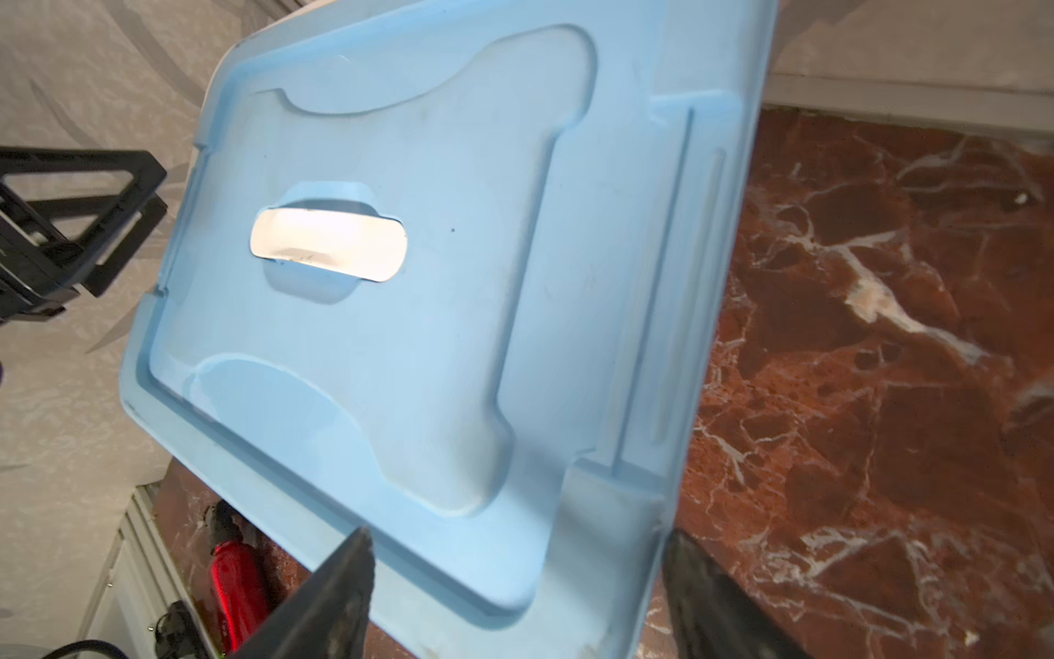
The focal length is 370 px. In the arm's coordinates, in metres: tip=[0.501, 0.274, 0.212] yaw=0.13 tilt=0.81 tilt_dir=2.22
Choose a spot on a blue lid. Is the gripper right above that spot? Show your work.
Blue lid: pixel (463, 406)
Where the gripper would land: (536, 526)
Error right in the image ≈ -0.026 m
Error up in the image ≈ 0.033 m
Image right, in the arm's axes = (cos(yaw), sin(yaw)) = (cos(0.13), sin(0.13)) = (0.992, 0.130)
Image up, in the arm's axes = (-sin(yaw), cos(yaw)) = (-0.130, 0.992)
Move = error right × image right + error up × image up = -0.026 × (0.992, 0.130) + 0.033 × (-0.130, 0.992) = (-0.030, 0.029) m
Target = tip + move = (0.501, 0.274) + (-0.030, 0.029) = (0.471, 0.303) m
Distance to move = √((-0.030)² + 0.029²) = 0.042 m
Lined up (within 0.02 m)? 0.042 ≥ 0.02, so no
